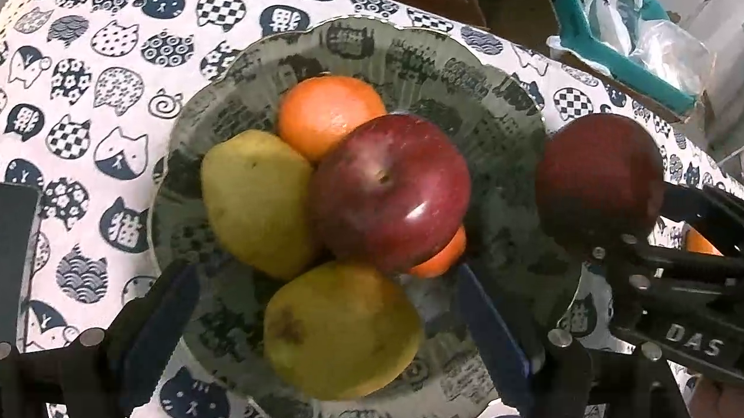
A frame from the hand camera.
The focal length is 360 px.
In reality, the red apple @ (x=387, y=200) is 69 mm wide.
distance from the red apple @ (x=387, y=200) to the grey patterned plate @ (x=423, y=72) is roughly 154 mm
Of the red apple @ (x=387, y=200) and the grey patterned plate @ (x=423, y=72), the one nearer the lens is the red apple.
